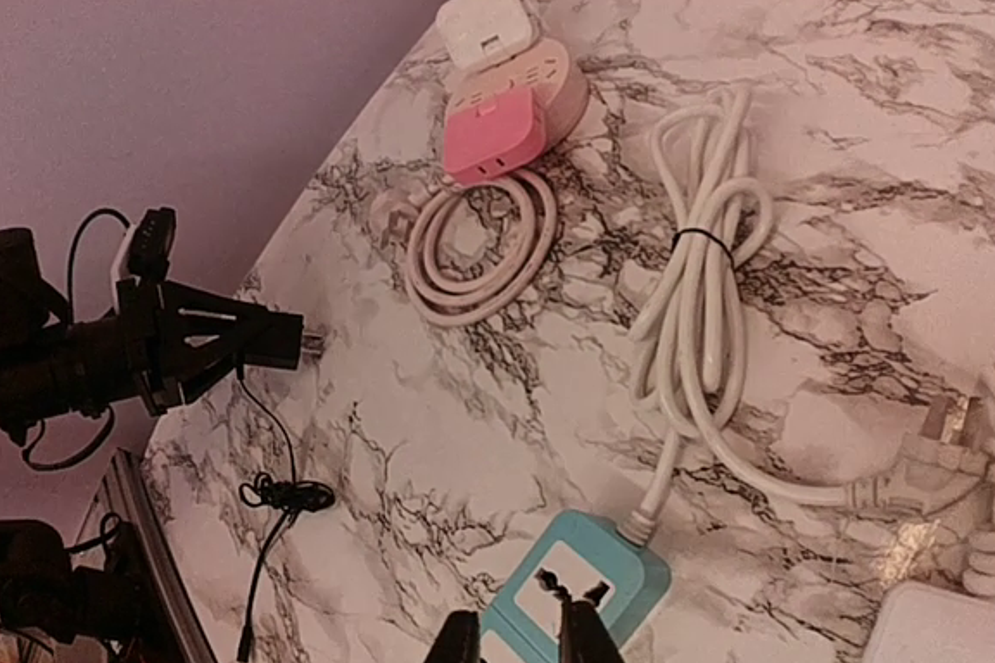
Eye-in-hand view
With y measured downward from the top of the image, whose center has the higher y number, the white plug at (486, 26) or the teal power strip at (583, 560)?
the teal power strip
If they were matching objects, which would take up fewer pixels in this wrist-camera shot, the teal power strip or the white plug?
the white plug
